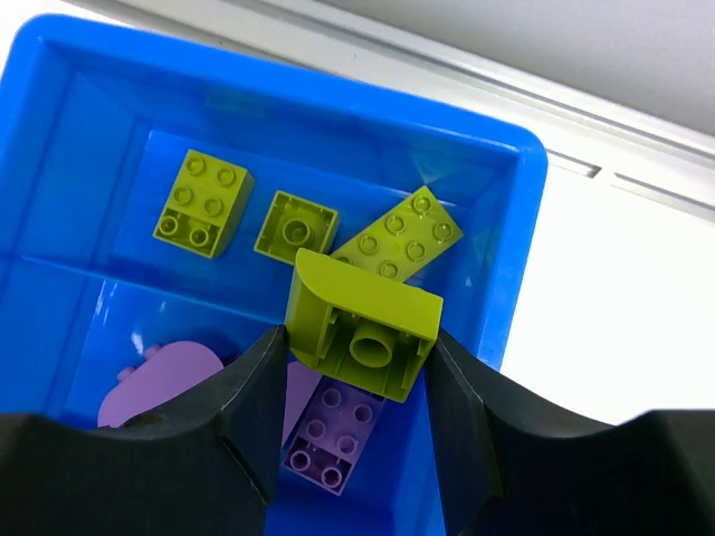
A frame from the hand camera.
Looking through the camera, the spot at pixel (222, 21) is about 255 millimetres away.
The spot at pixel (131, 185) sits 224 millimetres from the camera.
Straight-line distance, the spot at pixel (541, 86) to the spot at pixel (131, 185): 234 millimetres.
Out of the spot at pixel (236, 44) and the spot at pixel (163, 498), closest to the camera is the spot at pixel (163, 498).
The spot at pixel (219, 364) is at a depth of 196 millimetres.
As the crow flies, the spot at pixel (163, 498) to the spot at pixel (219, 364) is 175 millimetres.
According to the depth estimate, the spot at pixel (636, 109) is 259 millimetres from the camera.
